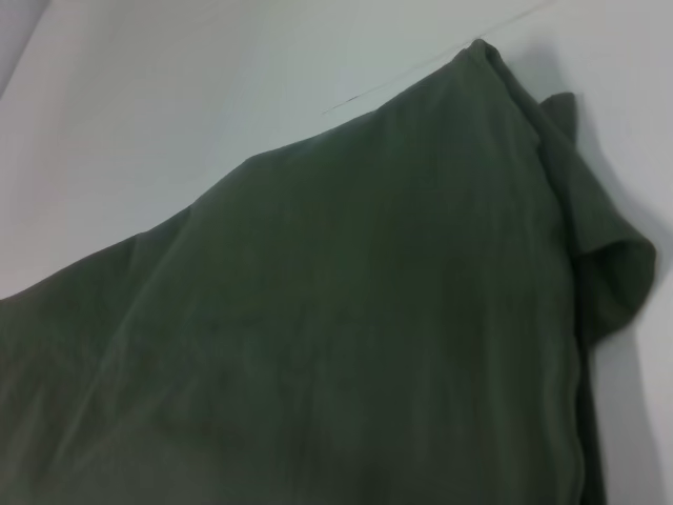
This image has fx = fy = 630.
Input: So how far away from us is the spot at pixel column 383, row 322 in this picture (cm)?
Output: Around 28.7 cm.
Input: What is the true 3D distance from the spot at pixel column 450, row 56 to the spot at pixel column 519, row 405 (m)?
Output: Roughly 0.211 m in a straight line.
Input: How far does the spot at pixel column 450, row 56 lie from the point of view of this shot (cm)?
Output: I'd say 35.9 cm.
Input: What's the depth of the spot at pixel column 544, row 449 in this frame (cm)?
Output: That's 21.5 cm.
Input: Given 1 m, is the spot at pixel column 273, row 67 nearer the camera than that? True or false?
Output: True.
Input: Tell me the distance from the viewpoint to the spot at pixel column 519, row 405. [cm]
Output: 22.6 cm, roughly.
